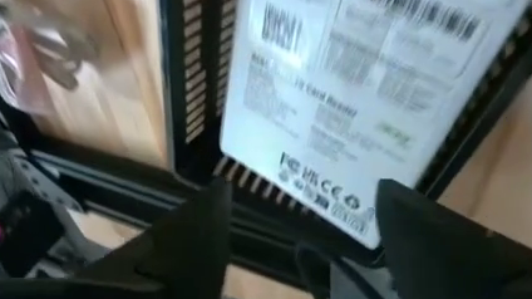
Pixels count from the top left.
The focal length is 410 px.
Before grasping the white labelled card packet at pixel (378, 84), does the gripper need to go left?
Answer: No
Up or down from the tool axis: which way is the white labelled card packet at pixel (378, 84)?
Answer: Up
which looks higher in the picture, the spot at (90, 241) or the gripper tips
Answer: The gripper tips
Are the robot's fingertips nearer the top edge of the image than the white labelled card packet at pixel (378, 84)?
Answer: No
